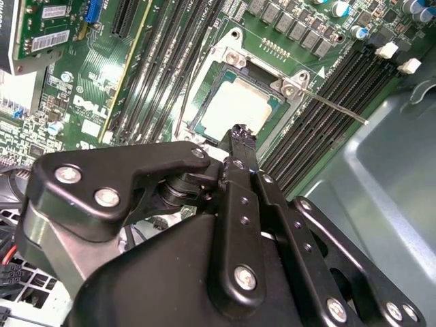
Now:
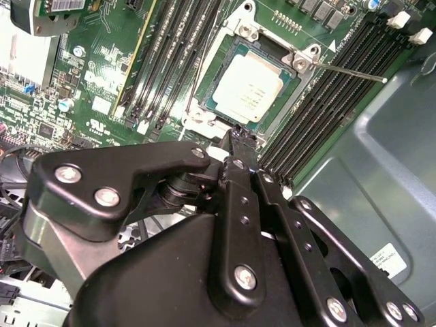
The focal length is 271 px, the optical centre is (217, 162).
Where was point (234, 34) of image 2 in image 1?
[221, 61]
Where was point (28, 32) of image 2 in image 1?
[9, 72]
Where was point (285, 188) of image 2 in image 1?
hidden
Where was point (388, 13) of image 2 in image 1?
[376, 44]
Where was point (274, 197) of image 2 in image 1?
on the gripper
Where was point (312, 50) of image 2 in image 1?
[301, 76]
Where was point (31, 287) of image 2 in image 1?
[22, 308]
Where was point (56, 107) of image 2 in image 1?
[46, 129]
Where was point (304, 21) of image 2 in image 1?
[292, 48]
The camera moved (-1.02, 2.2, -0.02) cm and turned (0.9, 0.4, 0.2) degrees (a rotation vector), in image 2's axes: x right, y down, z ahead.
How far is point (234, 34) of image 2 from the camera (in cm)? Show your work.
Same point in image 1: (221, 61)
Lens distortion: small
With the camera's turn undone = (221, 61) rotated by (-0.9, -0.4, -0.2) degrees = (219, 66)
Disparity in y = 66 − 34 = 32 px
Pixels from centre = 66 − 162 = -96 px
Depth = (focal length × move down − pixels from centre × move ahead) / disparity = (271 × 2.2 − (-96) × (-0.02)) / 32 = (596.2 − 1.92) / 32 = 594.28 / 32 = 18.6 cm
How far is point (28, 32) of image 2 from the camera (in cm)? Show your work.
Same point in image 1: (9, 72)
Lens distortion: small
With the camera's turn undone = (9, 72) rotated by (-0.9, -0.4, -0.2) degrees = (7, 77)
Disparity in y = 77 − 32 = 45 px
Pixels from centre = 77 − 162 = -85 px
Depth = (focal length × move down − pixels from centre × move ahead) / disparity = (271 × 2.2 − (-85) × (-0.02)) / 45 = (596.2 − 1.7) / 45 = 594.5 / 45 = 13.2 cm
